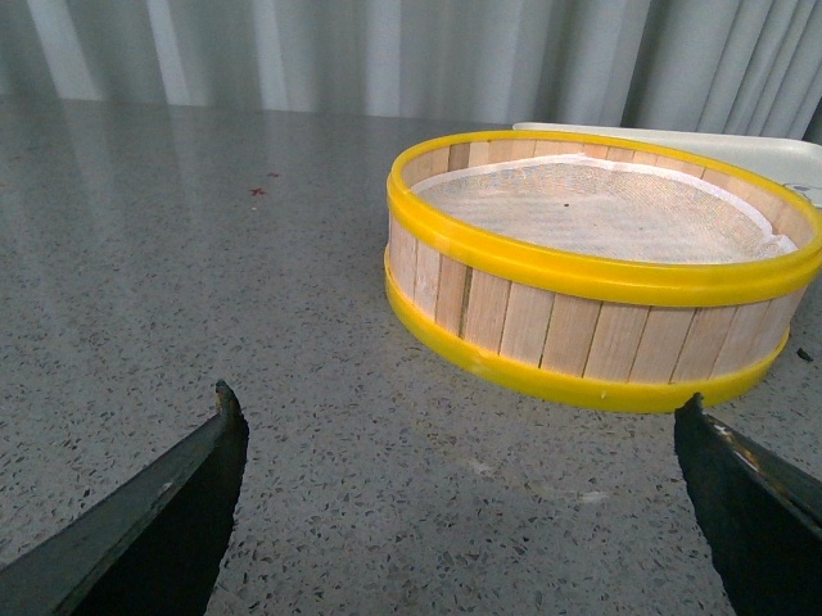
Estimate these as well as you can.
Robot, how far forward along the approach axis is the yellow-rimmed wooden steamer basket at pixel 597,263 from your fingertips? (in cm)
9.2 cm
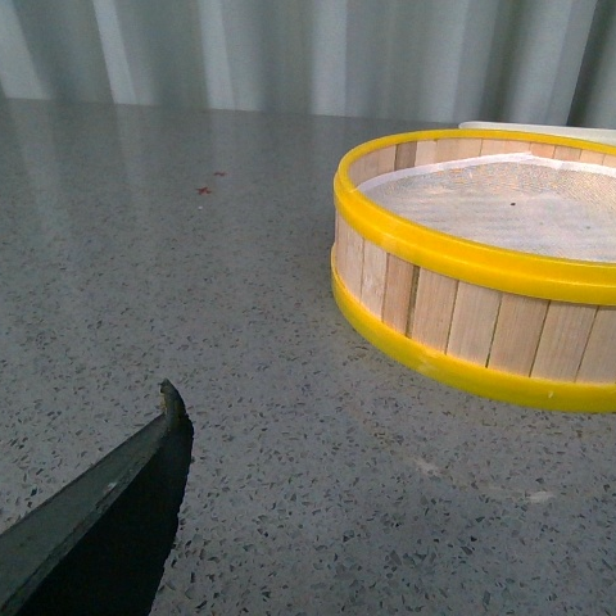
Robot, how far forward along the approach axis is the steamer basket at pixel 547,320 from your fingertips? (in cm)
9.0 cm
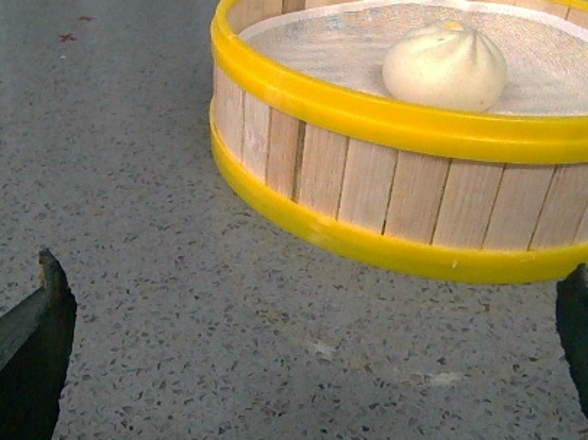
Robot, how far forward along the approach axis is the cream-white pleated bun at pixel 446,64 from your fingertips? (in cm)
17.5 cm
